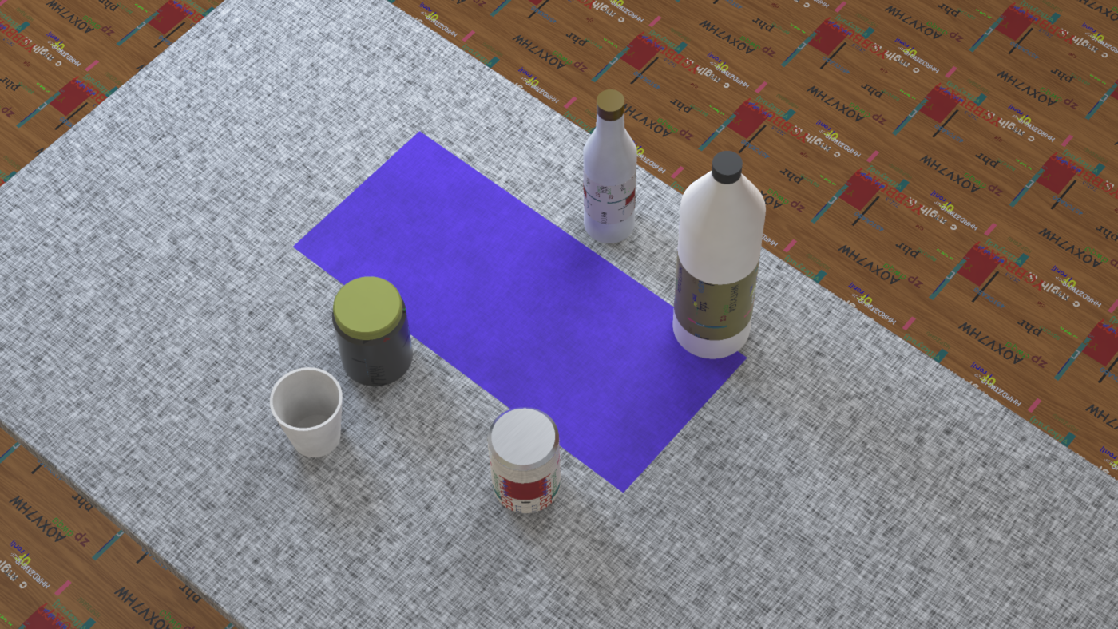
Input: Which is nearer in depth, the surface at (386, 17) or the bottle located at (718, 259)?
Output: the bottle located at (718, 259)
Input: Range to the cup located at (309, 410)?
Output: 2.08 m
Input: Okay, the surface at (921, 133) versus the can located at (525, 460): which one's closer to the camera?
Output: the can located at (525, 460)
